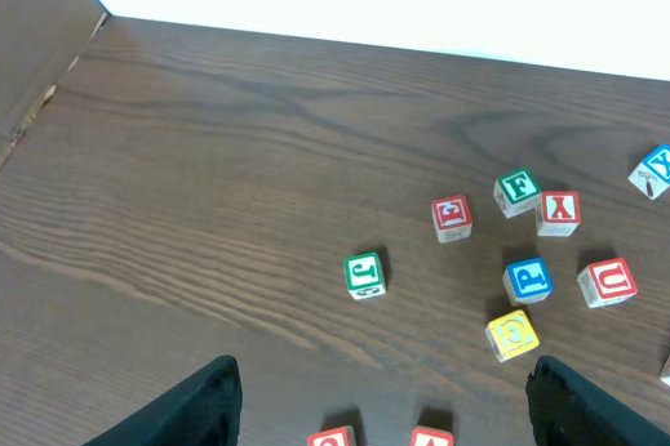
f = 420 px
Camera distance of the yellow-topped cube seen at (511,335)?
Approx. 32.6 cm
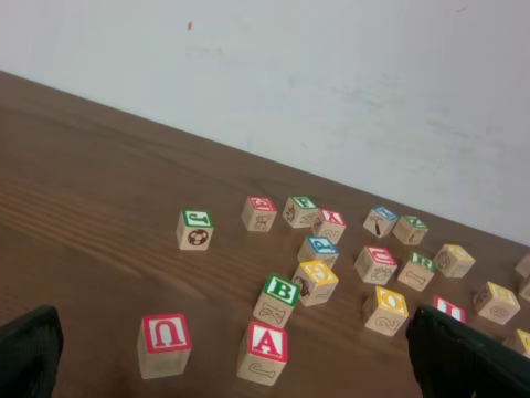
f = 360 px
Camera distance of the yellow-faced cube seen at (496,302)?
Approx. 39.7 cm
